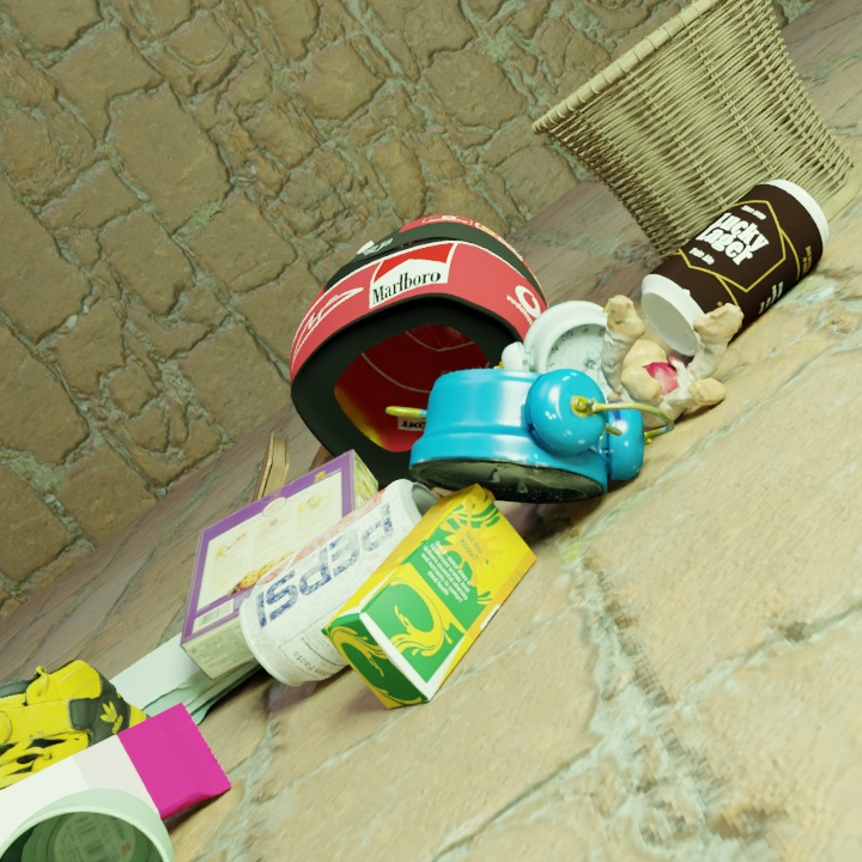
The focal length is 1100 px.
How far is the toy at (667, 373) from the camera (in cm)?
70.1
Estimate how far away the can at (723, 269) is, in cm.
77.0
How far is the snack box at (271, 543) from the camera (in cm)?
81.6
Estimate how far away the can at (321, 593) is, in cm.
69.4
